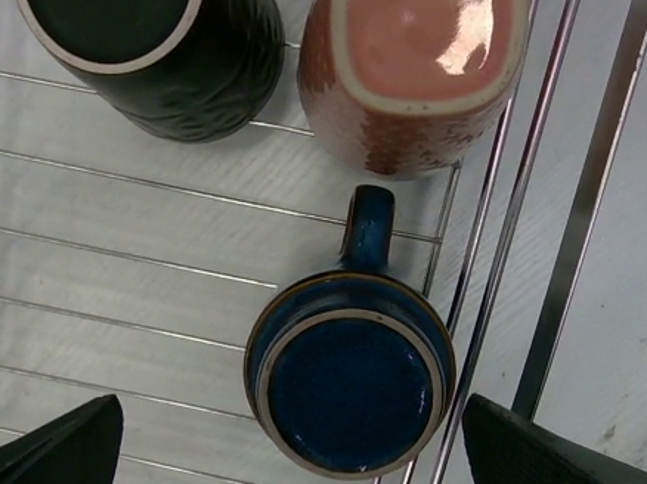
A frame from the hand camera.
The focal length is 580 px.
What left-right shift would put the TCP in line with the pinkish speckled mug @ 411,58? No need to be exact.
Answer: Right by 3 cm
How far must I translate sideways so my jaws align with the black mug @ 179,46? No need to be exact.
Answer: Left by 3 cm
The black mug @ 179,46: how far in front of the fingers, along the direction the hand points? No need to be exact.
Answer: About 6 cm
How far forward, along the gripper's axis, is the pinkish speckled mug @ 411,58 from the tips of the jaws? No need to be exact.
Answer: About 5 cm
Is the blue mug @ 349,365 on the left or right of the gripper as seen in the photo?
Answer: Right
